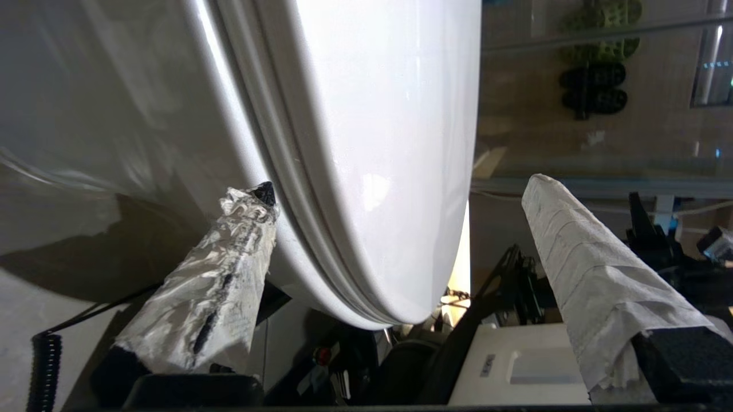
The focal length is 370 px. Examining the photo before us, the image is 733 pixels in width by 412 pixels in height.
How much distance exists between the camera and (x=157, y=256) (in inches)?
23.32

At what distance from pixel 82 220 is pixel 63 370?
0.20m

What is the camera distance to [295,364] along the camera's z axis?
52.4 cm

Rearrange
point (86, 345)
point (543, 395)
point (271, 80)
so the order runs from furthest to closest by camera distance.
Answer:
point (86, 345)
point (543, 395)
point (271, 80)

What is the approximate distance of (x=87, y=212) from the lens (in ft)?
1.70

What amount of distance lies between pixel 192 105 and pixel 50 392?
0.50 metres

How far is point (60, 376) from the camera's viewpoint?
476 millimetres

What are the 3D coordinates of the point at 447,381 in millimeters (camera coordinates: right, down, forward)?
(94, 206, 449)

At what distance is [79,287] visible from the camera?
502mm

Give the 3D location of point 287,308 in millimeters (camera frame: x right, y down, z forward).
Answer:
(-110, 133, 507)

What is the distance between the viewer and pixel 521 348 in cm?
45.8

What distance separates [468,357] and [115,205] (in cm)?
54.1

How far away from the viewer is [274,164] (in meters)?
0.20

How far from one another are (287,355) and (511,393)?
0.28 metres

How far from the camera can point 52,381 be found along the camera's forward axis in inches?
18.41

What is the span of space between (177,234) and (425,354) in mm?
444

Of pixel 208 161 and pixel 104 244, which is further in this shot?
pixel 104 244

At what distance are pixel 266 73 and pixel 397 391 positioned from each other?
472 mm

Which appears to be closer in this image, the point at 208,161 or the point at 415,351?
the point at 208,161

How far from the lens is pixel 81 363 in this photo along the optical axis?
496mm

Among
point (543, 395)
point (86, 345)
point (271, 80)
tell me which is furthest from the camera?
point (86, 345)

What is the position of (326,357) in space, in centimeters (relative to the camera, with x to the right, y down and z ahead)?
(-6.6, 22.5, 57.3)

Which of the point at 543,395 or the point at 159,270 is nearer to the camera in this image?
the point at 543,395
